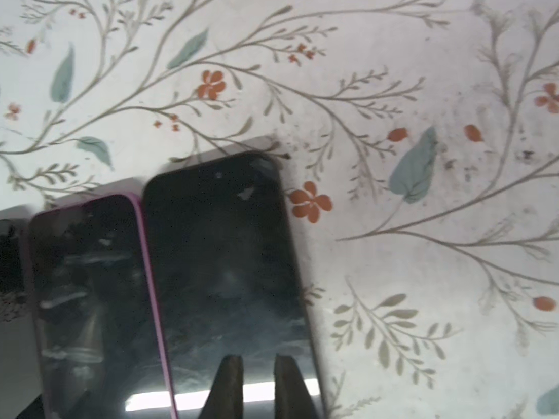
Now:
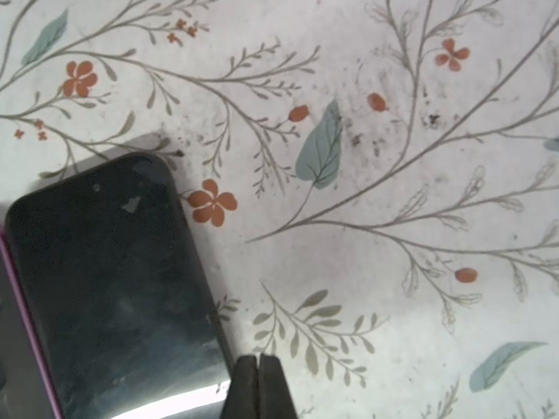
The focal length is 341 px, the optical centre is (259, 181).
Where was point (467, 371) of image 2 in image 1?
[535, 394]
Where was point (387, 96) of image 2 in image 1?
[483, 129]
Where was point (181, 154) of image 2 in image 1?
[288, 157]
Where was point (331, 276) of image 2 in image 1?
[411, 282]
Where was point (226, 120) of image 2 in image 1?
[331, 132]
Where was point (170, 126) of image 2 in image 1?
[281, 132]
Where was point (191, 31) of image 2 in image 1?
[309, 54]
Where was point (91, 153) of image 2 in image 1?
[213, 146]
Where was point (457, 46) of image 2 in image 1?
out of view
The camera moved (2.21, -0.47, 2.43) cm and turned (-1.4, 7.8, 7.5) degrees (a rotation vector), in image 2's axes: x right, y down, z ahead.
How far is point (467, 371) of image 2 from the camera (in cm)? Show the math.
In image 1: (535, 394)
Lens distortion: small, but non-square pixels can throw off triangulation
Depth ≈ 13.1 cm
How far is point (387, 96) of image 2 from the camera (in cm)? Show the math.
In image 1: (483, 129)
Lens distortion: small
With the camera's turn undone = (483, 129) rotated by (1.4, -7.8, -7.5) degrees = (414, 101)
Disparity in x = 414 − 387 = 27 px
Pixels from centre = 414 − 259 = 155 px
Depth = (focal length × move right − pixels from centre × move ahead) ÷ disparity = (341 × 2.21 − 155 × 2.43) ÷ 27 = (753.61 − 376.65) ÷ 27 = 376.96 ÷ 27 = 14.0 cm
